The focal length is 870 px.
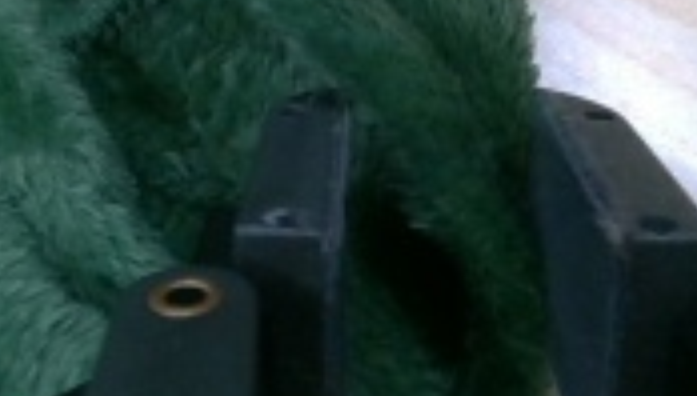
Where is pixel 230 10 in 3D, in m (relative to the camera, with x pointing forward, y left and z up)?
(0.089, 0.012, 0.020)

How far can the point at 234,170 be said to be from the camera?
96 mm

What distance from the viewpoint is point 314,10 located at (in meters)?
0.086

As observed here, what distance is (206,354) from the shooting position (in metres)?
0.062

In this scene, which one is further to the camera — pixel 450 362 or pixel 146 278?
pixel 450 362

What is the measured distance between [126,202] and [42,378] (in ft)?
0.062

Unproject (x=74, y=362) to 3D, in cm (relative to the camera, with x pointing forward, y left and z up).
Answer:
(8.2, 2.5, -1.5)

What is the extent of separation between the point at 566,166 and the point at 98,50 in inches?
2.06

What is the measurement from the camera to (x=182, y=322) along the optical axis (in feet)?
0.214

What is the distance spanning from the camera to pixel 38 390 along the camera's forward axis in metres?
0.081

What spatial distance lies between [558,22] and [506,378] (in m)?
0.063

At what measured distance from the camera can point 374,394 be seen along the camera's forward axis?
0.293 ft

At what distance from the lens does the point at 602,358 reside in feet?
0.243

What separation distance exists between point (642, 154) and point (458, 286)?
2.3cm

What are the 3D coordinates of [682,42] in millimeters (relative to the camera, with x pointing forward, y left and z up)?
(126, -49, 23)

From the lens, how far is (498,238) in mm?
89

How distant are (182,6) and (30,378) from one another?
3.9cm

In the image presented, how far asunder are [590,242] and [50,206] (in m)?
0.052

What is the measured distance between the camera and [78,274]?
87 millimetres
